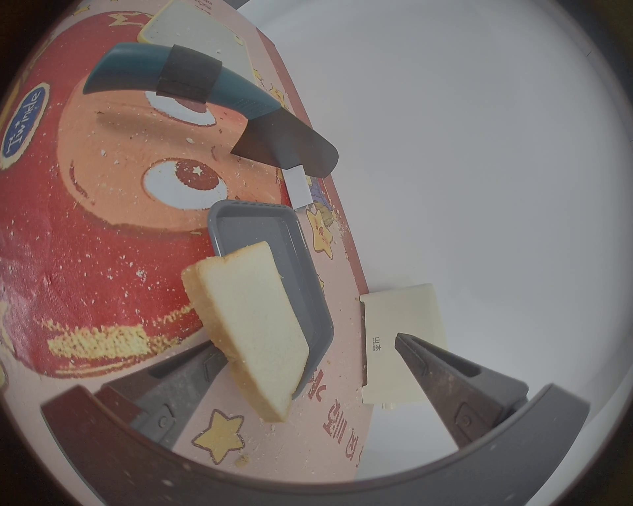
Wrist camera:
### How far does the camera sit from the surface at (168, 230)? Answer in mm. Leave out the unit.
80

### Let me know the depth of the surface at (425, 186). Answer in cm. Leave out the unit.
35.9

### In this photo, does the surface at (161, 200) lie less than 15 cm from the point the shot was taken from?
Yes.

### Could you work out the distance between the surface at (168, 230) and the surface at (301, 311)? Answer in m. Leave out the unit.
0.136

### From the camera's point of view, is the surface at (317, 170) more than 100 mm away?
Yes.

